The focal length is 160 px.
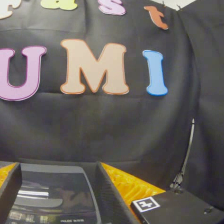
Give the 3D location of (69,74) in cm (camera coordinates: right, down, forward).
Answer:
(-17.4, -18.4, 62.6)

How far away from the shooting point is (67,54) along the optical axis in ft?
2.03

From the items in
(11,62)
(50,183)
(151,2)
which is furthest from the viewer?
(151,2)

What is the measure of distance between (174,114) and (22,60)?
0.85 metres

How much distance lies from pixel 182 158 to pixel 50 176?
2.725 feet

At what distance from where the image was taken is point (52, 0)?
62.7 centimetres

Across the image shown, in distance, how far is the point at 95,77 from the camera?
672 mm

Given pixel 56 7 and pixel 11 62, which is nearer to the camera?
pixel 11 62

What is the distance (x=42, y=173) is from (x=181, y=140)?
2.648ft

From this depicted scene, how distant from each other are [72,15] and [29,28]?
0.24 metres

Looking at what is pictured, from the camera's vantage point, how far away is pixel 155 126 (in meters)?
0.80

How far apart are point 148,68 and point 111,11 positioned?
44.3 centimetres

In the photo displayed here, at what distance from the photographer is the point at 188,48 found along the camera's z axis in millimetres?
970

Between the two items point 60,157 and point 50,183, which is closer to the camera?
point 50,183

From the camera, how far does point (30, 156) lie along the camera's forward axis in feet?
2.03

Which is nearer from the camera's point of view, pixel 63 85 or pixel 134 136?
pixel 63 85

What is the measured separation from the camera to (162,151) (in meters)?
0.83

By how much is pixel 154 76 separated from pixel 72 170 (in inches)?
26.04

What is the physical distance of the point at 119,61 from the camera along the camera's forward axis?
715mm

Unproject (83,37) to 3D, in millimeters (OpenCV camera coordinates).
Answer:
(-115, -416, 666)

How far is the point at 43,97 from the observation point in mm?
622

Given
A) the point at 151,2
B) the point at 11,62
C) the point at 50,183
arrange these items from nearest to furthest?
the point at 50,183 → the point at 11,62 → the point at 151,2

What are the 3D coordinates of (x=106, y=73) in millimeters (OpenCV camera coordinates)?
(-18, -199, 693)
